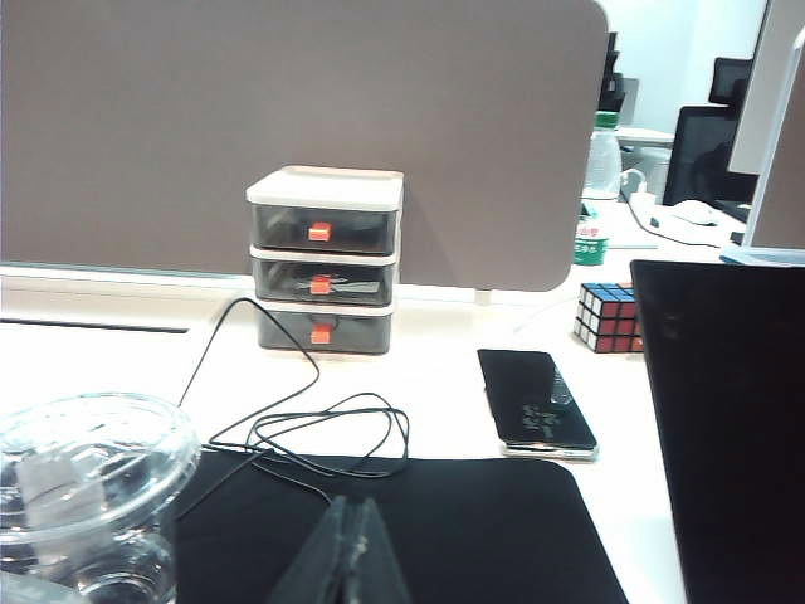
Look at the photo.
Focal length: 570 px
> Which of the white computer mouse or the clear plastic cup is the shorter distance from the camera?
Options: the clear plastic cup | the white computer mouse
the clear plastic cup
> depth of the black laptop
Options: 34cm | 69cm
34cm
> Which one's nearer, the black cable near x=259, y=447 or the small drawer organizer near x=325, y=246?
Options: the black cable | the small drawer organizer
the black cable
